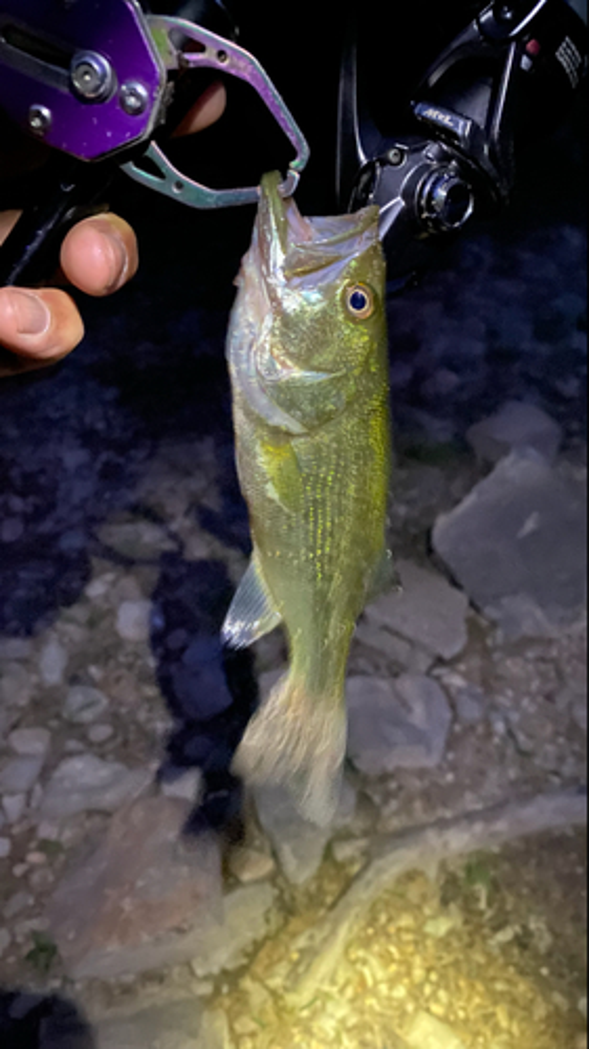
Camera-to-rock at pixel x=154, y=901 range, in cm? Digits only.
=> 103.4
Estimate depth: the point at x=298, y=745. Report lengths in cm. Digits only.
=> 89.5
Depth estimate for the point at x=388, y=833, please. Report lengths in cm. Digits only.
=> 125.0
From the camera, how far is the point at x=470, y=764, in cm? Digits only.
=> 134.0
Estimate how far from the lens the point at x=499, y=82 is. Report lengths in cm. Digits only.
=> 106.4
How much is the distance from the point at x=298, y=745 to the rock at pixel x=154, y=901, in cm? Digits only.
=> 24.5
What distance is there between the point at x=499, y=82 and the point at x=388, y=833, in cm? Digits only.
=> 74.2
